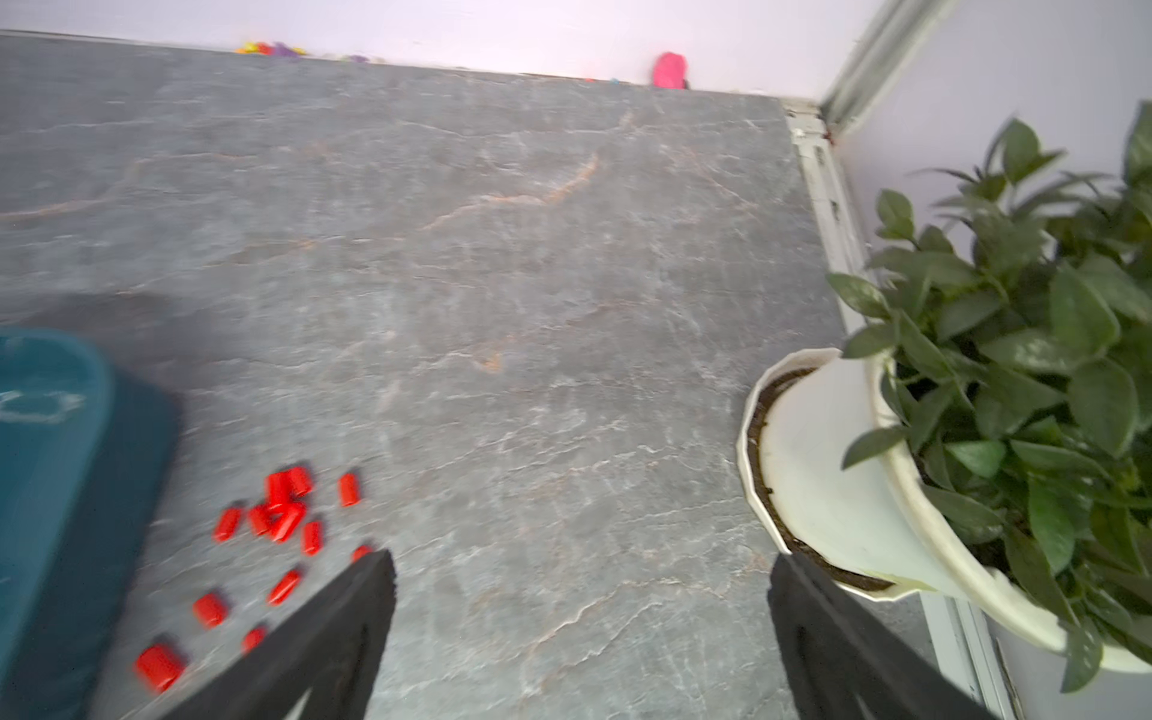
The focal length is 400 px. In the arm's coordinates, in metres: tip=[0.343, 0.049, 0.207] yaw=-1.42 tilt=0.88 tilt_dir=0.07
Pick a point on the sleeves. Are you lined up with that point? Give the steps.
Sleeves: at (284, 506)
Where the gripper would land if it went straight down: (550, 556)
Error right in the picture ≈ -0.172 m
Error up in the picture ≈ 0.027 m
Picture right, in the arm's axes = (cos(yaw), sin(yaw)) = (cos(-1.42), sin(-1.42)) = (0.150, -0.989)
Picture up, in the arm's axes = (-sin(yaw), cos(yaw)) = (0.989, 0.150)
Move = error right × picture right + error up × picture up = -0.172 × (0.150, -0.989) + 0.027 × (0.989, 0.150) = (0.001, 0.174) m
Target = tip + move = (0.343, 0.049) + (0.001, 0.174) = (0.344, 0.223) m
Length of the move = √(0.001² + 0.174²) = 0.174 m
Lined up (within 0.02 m)? 0.174 ≥ 0.02, so no
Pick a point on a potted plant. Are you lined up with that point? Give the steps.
Potted plant: at (997, 405)
Where the gripper would land if it went straight down: (550, 556)
Error right in the picture ≈ 0.162 m
Error up in the picture ≈ 0.053 m
Picture right, in the arm's axes = (cos(yaw), sin(yaw)) = (cos(-1.42), sin(-1.42)) = (0.150, -0.989)
Picture up, in the arm's axes = (-sin(yaw), cos(yaw)) = (0.989, 0.150)
Move = error right × picture right + error up × picture up = 0.162 × (0.150, -0.989) + 0.053 × (0.989, 0.150) = (0.077, -0.152) m
Target = tip + move = (0.343, 0.049) + (0.077, -0.152) = (0.420, -0.103) m
Length of the move = √(0.077² + (-0.152)²) = 0.170 m
Lined up (within 0.02 m)? 0.170 ≥ 0.02, so no
